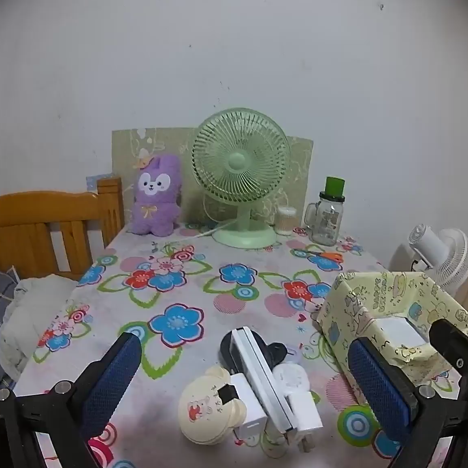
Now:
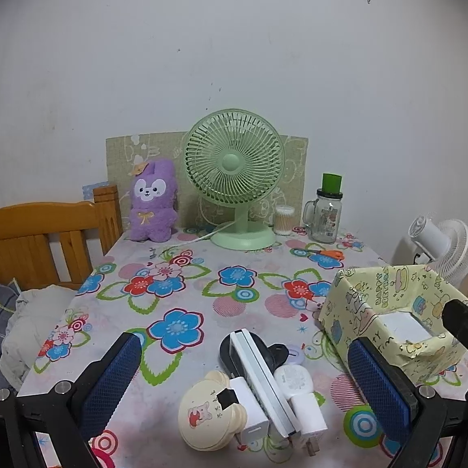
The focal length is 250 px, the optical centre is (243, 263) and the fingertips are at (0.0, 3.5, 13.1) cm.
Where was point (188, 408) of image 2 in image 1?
[188, 402]
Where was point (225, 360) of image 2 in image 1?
[225, 356]
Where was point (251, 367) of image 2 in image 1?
[251, 364]
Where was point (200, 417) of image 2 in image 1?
[199, 411]
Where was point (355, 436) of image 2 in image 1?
[348, 435]
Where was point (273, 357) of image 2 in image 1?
[271, 355]
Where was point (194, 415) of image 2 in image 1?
[194, 409]
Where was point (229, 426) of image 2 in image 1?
[228, 420]
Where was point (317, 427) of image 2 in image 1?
[313, 425]
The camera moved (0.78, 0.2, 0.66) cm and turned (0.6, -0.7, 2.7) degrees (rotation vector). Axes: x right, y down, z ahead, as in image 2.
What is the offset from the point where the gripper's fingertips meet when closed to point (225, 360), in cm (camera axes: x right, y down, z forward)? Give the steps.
Same point in image 1: (225, 356)
Lens distortion: small
Without the rotation = (225, 356) rotated by (-0.6, 0.7, -2.7) degrees = (232, 360)
Shift in x = 232 - 225 = 7 px, too small to triangulate
Depth by eye ≈ 27.9 cm
Right of the camera ≈ -2.1 cm
Down from the camera ≈ 11.5 cm
Offset = (right, down, depth) - fingertips = (-2.1, 11.5, 27.9) - (0.0, 3.5, 13.1) = (-2.1, 8.0, 14.8) cm
Between the fingers? no
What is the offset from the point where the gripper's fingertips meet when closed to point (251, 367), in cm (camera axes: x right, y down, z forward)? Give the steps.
Same point in image 1: (251, 364)
Lens distortion: small
Without the rotation = (251, 364) rotated by (-0.6, 0.7, -2.7) degrees = (259, 367)
Shift in x = 259 - 251 = 8 px, too small to triangulate
Depth by eye ≈ 22.2 cm
Right of the camera ≈ 0.7 cm
Down from the camera ≈ 9.9 cm
Offset = (right, down, depth) - fingertips = (0.7, 9.9, 22.2) - (0.0, 3.5, 13.1) = (0.7, 6.4, 9.1) cm
Between the fingers? no
